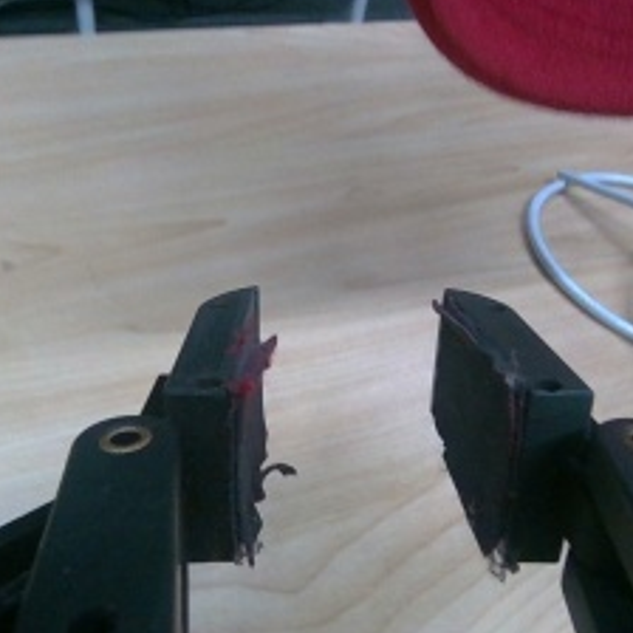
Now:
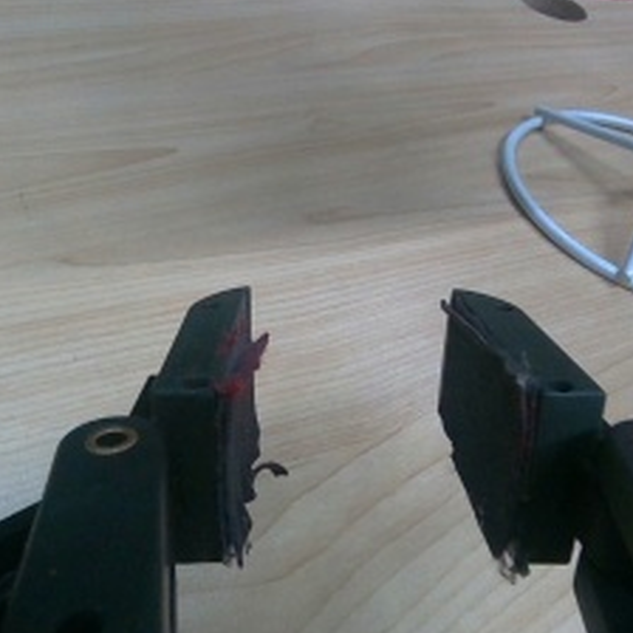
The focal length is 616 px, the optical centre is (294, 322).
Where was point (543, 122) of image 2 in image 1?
[566, 186]
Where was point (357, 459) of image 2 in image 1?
[394, 512]
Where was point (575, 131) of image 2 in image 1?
[595, 194]
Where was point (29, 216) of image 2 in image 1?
[98, 286]
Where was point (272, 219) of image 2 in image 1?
[314, 285]
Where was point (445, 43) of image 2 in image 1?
[471, 109]
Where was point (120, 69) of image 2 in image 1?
[173, 144]
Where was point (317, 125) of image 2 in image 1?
[353, 194]
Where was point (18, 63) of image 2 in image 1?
[84, 142]
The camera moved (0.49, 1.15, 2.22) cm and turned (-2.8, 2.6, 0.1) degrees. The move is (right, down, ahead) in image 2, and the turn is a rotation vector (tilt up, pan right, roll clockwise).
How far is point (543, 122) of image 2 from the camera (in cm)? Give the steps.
Same point in image 1: (566, 186)
Lens distortion: small
Corrected for the turn = (566, 186) rotated by (2.8, -2.6, -0.1) degrees = (536, 156)
Shift in y = 156 - 122 = 34 px
Pixels from centre = 156 - 322 = -166 px
Depth = (focal length * move down - pixels from centre * move ahead) / shift = (616 * 1.15 - (-166) * 2.22) / 34 = (708.4 - (-368.52)) / 34 = 1076.92 / 34 = 31.7 cm
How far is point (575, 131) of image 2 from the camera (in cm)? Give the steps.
Same point in image 1: (595, 194)
Lens distortion: small
Corrected for the turn = (595, 194) rotated by (2.8, -2.6, -0.1) degrees = (564, 165)
Shift in y = 165 - 131 = 34 px
Pixels from centre = 165 - 322 = -157 px
Depth = (focal length * move down - pixels from centre * move ahead) / shift = (616 * 1.15 - (-157) * 2.22) / 34 = (708.4 - (-348.54)) / 34 = 1056.94 / 34 = 31.1 cm
